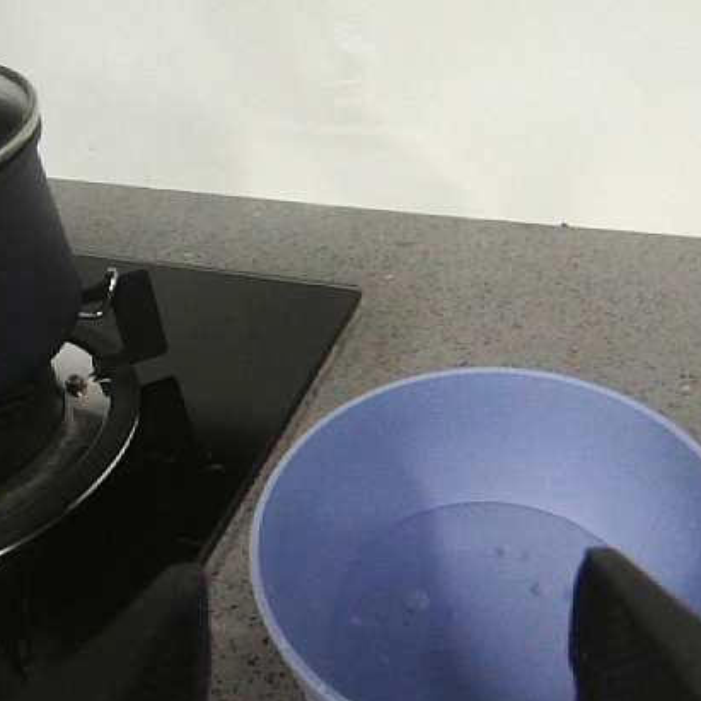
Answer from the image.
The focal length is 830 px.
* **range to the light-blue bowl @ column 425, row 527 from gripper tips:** 0.204 meters.
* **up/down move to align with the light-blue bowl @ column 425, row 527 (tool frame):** Down by 0.091 meters.
